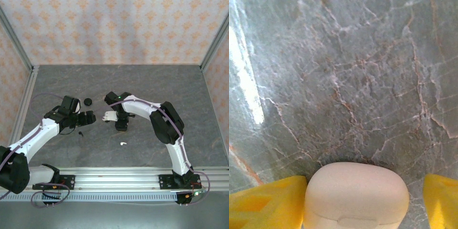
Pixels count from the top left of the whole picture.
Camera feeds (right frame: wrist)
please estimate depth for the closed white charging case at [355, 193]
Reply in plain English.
The image puts the closed white charging case at [355, 193] at a depth of 3 in.
